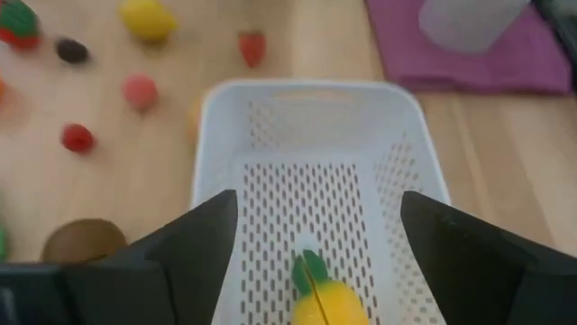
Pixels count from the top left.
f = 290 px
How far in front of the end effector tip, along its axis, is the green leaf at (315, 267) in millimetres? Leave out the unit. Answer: 75
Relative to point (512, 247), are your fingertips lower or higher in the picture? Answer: higher
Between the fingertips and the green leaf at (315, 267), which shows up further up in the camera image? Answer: the fingertips
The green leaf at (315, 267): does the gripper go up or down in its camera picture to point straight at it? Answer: down
